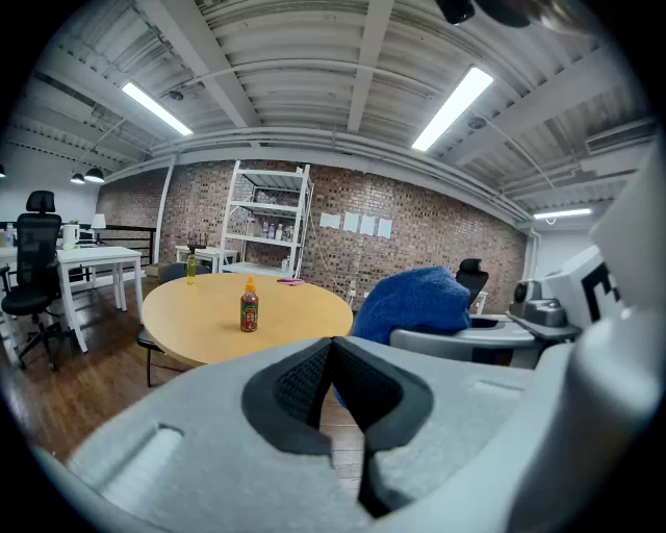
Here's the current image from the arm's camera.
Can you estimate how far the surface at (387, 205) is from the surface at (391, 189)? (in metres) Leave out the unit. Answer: 0.30
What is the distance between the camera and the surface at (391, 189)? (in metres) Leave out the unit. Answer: 2.43
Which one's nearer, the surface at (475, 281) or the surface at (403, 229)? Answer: surface at (475, 281)
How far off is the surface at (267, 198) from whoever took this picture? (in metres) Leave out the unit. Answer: 2.37
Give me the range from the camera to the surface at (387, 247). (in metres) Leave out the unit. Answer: 2.51
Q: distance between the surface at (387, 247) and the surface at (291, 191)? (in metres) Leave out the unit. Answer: 1.79
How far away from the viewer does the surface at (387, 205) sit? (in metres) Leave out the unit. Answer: 2.45
